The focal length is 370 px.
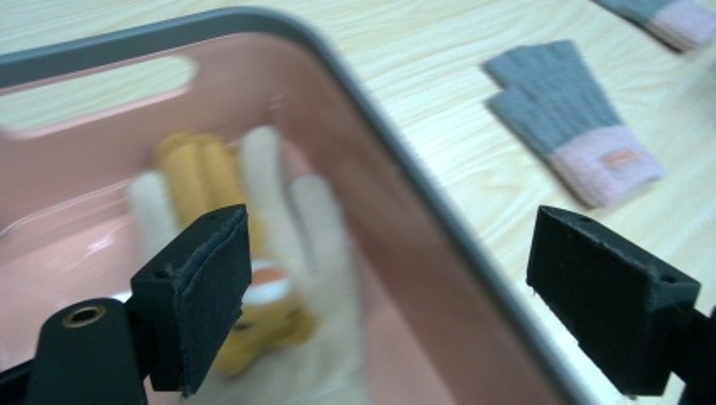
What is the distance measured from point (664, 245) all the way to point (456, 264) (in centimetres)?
22.1

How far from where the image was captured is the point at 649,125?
1.050 feet

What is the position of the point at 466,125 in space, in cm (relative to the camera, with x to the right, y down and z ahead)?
(8.4, -5.9, 28.2)

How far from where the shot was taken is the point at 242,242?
0.277 feet

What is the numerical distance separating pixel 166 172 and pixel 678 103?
0.433 meters

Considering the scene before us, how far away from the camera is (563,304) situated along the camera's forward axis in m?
0.081

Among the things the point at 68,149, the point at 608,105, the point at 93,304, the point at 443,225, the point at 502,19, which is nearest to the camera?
the point at 93,304

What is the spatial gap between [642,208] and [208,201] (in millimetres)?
304

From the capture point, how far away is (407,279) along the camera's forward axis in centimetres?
17.9

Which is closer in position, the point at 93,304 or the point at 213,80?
the point at 93,304

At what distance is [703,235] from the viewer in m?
0.274

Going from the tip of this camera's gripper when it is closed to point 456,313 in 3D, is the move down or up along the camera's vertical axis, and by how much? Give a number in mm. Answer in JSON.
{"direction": "down", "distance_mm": 39}

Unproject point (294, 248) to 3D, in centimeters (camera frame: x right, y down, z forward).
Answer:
(-3.0, 2.2, 17.2)

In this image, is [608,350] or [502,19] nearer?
[608,350]

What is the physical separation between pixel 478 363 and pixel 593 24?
0.387 metres

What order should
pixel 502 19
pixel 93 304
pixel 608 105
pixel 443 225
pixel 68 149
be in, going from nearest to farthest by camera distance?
pixel 93 304, pixel 443 225, pixel 68 149, pixel 608 105, pixel 502 19

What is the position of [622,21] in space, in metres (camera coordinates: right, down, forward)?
(0.282, -0.194, 0.388)

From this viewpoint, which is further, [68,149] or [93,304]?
[68,149]

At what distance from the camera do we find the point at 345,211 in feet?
0.688

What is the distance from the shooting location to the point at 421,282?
0.169m

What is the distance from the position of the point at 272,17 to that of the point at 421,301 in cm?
15.0

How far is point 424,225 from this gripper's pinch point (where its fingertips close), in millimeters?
40

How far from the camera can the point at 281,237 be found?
6.85 inches

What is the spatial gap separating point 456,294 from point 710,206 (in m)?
0.277

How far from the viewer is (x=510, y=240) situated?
243 mm

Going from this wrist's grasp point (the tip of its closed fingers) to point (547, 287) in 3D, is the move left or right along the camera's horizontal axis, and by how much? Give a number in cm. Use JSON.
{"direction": "right", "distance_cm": 3.5}

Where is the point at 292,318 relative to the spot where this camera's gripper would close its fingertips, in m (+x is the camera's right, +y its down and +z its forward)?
(-0.034, 0.036, 0.026)
